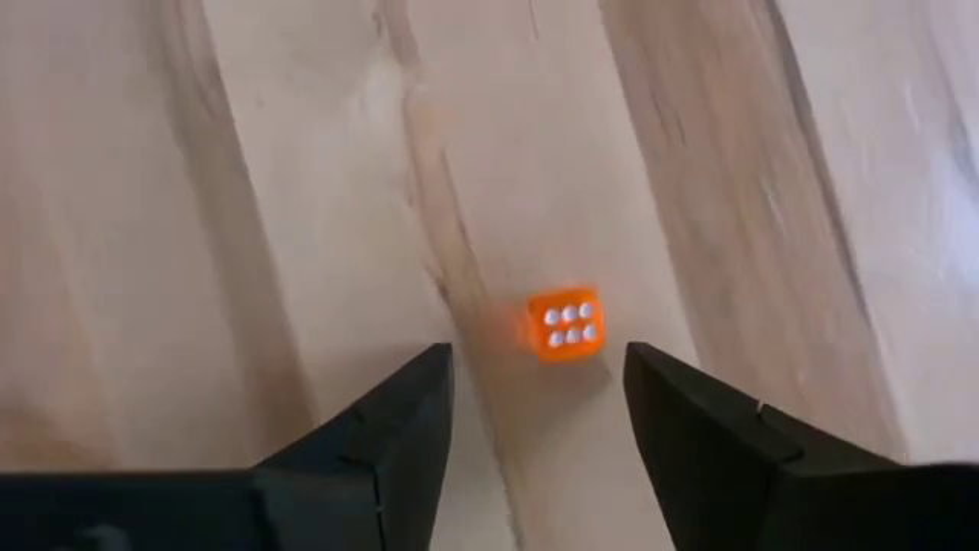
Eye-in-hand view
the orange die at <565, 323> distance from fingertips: 9 mm.
